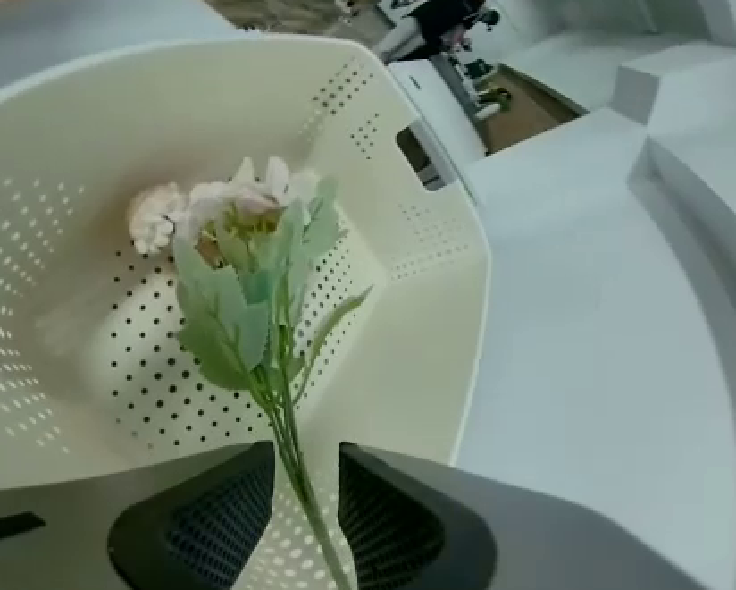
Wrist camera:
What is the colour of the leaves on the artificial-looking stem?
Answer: The leaves are green.
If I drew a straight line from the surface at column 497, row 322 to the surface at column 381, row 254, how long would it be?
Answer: approx. 65.5 cm
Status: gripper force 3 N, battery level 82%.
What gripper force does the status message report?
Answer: The status message reports a gripper force of 3 N.
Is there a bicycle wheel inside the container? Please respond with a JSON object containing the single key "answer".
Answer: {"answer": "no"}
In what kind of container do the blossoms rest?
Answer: The blossoms rest in a basket with perforated sides and base.
